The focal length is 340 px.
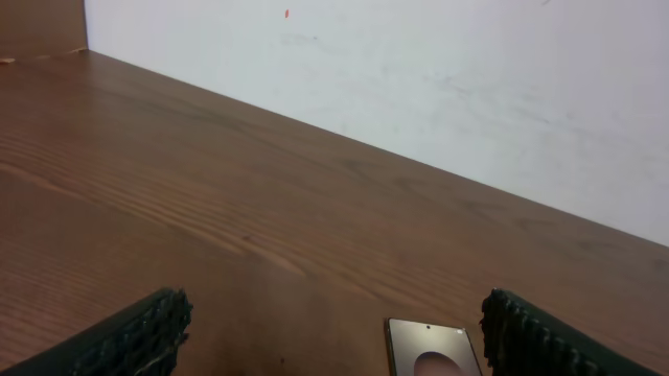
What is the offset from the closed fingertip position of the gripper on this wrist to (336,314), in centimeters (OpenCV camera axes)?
(0.0, 7.5, 19.6)

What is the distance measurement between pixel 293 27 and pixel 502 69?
33.7cm

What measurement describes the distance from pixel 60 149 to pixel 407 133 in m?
0.489

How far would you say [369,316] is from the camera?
0.983ft

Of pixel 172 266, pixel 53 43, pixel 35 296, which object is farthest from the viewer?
pixel 53 43

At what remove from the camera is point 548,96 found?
0.535m

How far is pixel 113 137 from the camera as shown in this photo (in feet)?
1.356

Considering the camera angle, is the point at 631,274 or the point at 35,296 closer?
the point at 35,296

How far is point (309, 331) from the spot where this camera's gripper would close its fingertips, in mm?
195

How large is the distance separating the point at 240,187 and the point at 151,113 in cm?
20.8

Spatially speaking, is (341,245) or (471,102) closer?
(341,245)

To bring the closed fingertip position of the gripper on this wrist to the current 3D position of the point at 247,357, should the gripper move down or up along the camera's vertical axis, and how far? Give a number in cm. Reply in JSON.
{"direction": "down", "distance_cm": 8.7}

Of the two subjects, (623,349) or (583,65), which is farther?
(583,65)

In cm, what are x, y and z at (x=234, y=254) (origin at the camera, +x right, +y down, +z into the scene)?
(-9.6, 6.1, 31.5)

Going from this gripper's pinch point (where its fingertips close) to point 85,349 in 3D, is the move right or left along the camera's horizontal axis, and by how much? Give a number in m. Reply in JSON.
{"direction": "left", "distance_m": 0.045}

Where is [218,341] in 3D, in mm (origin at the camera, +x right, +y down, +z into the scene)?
(-86, 110, 244)

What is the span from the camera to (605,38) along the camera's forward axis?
0.486 meters

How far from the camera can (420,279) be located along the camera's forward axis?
359 mm

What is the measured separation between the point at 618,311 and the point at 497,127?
1.013 feet

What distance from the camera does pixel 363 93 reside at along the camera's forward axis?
0.578 meters

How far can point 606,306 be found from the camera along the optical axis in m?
0.414

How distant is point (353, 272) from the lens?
341mm

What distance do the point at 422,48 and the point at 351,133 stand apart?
0.598ft

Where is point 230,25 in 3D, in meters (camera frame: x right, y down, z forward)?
(-0.177, -0.270, 0.558)

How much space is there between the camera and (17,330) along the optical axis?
0.213 m

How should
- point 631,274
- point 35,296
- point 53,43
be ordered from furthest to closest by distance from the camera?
point 53,43, point 631,274, point 35,296

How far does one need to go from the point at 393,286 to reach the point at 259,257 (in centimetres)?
13.5
